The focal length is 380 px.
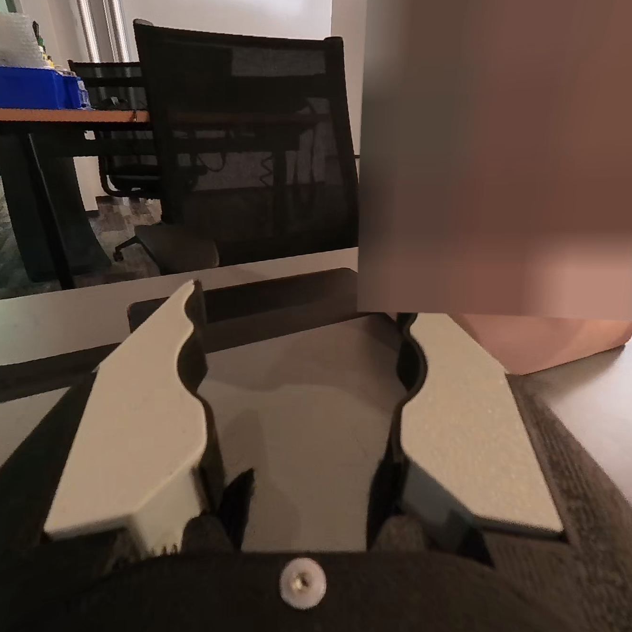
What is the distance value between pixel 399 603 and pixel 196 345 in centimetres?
7.3

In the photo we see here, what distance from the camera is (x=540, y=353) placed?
0.277 m

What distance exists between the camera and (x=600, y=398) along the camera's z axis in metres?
0.265

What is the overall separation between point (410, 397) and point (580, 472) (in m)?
0.036

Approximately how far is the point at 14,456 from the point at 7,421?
0.212 meters

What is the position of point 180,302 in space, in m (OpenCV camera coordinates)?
(-0.041, -0.004, 0.116)

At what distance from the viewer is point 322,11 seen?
13.747 feet

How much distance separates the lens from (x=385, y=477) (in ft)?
0.664

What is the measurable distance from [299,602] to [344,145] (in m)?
0.972

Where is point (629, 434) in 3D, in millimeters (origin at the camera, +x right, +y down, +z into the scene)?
(190, 73, 236)

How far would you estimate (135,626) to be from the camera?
1.77 inches

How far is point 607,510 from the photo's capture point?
0.064 meters

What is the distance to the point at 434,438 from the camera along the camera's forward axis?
0.075 metres

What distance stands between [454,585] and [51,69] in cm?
151.6

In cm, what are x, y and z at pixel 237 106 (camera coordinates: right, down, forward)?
(-16.0, -42.4, 78.3)

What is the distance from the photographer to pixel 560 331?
0.904 ft

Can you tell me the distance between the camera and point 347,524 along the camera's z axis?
178 mm
